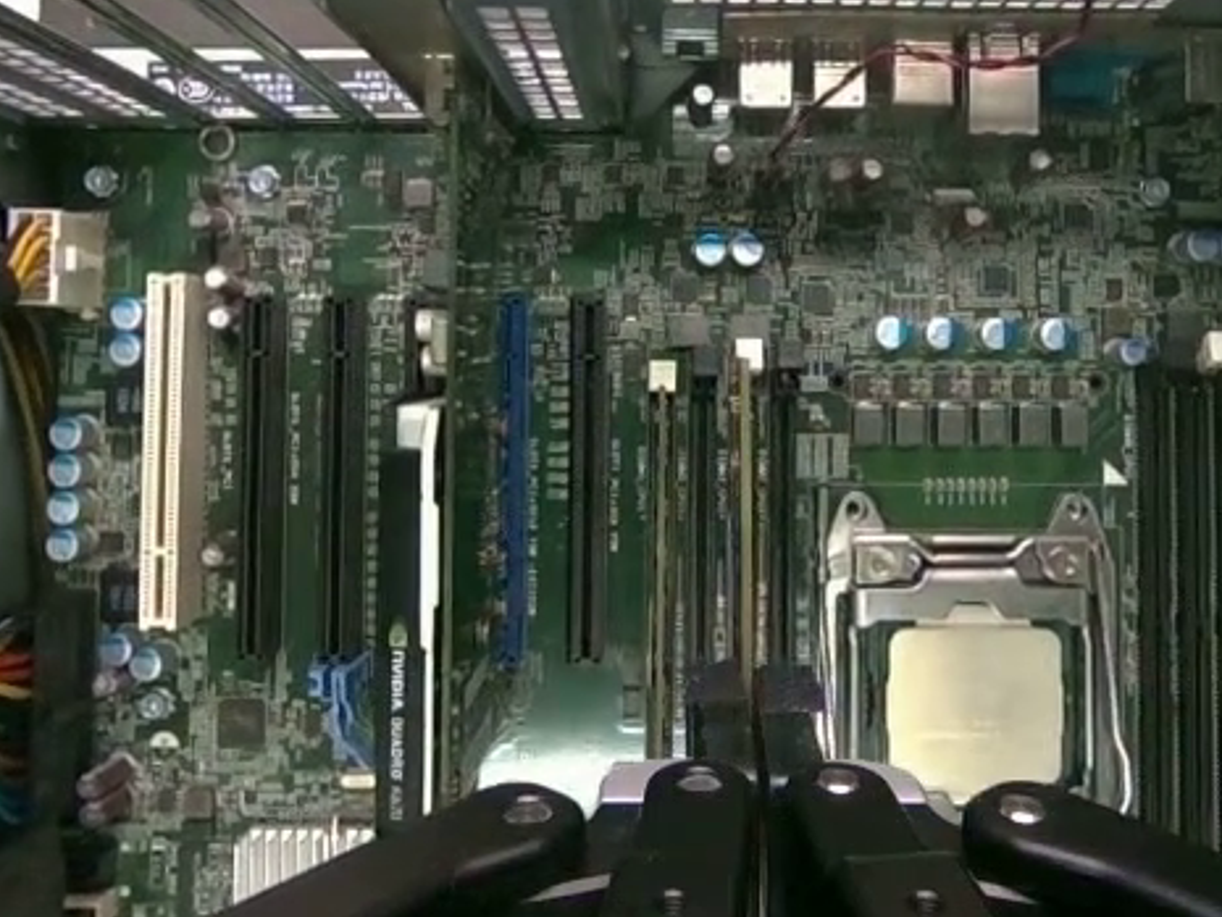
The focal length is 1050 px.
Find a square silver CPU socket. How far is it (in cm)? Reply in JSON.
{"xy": [976, 679], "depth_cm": 25.5}
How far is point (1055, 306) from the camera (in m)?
0.268
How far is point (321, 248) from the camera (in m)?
0.266
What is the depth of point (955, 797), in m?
0.255
